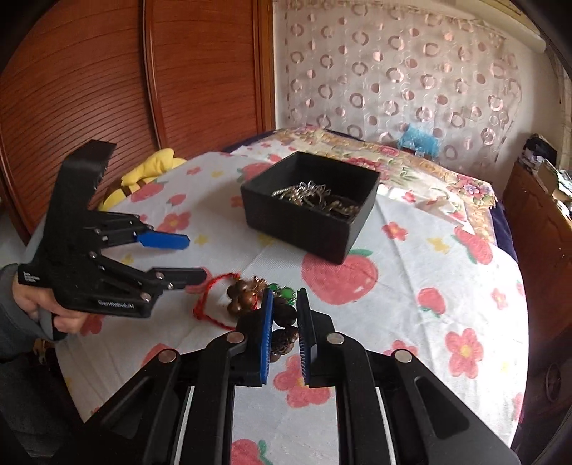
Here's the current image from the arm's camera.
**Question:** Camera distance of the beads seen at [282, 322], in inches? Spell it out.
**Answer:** Four inches

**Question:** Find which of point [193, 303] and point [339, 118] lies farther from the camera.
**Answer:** Point [339, 118]

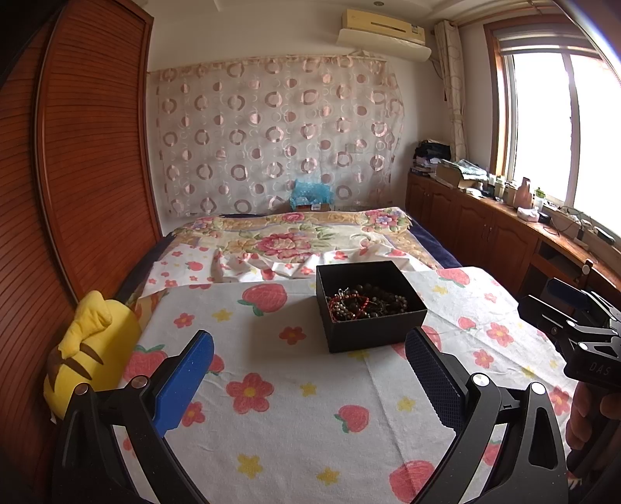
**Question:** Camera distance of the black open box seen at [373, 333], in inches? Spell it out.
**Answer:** Eleven inches

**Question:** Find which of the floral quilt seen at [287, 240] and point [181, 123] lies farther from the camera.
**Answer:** Point [181, 123]

